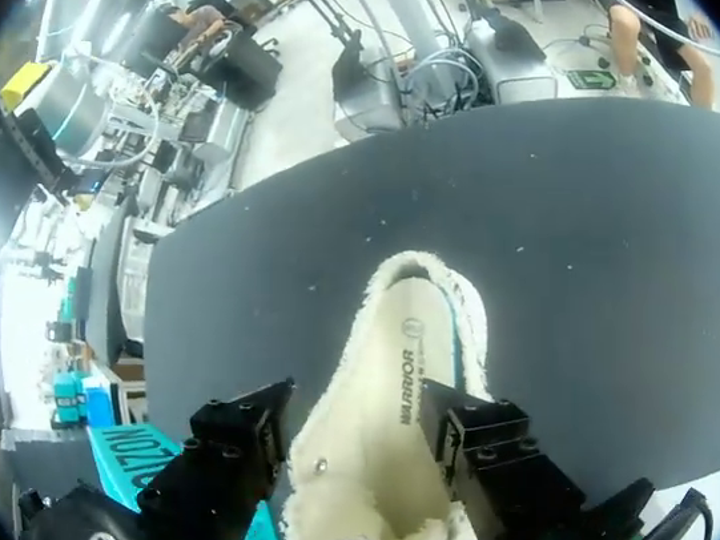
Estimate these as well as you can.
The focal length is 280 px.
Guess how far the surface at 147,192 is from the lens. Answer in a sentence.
From the viewpoint of this photo, the surface at 147,192 is 85.9in away.

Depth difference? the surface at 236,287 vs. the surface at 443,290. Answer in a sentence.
Seen from the camera, the surface at 236,287 lies further off than the surface at 443,290 by about 6.4in.

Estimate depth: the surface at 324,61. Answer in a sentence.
The distance between the lens and the surface at 324,61 is 61.9in.

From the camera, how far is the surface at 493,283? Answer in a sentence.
The surface at 493,283 lies at roughly 7.0in from the camera.

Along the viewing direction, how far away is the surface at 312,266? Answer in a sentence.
The surface at 312,266 is at a depth of 10.1in.

